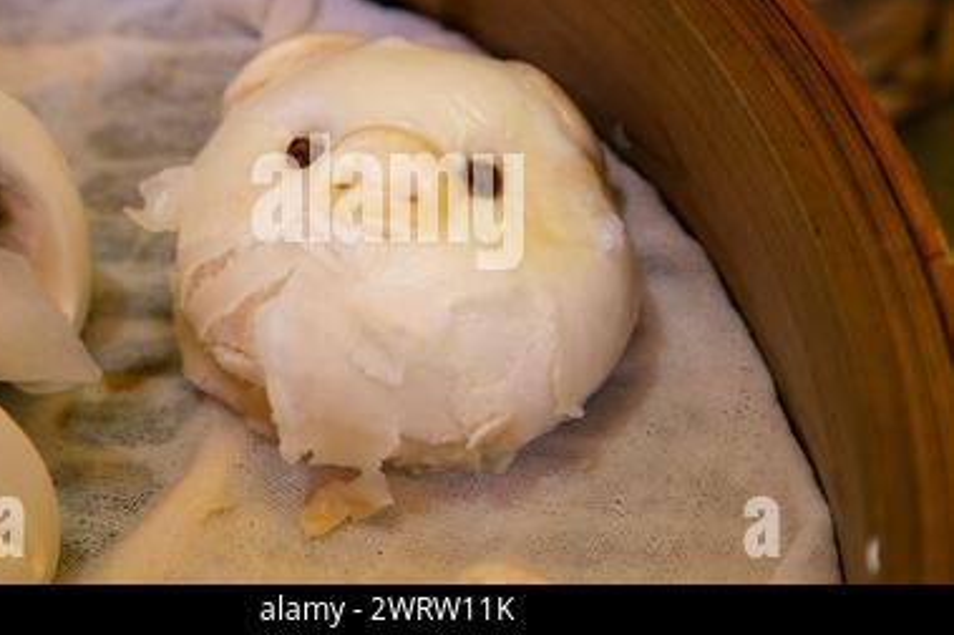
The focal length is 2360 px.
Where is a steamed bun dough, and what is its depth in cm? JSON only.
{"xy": [398, 298], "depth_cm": 31.5}
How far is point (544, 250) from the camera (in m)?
0.323
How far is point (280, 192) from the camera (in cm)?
32.8
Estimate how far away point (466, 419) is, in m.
0.319
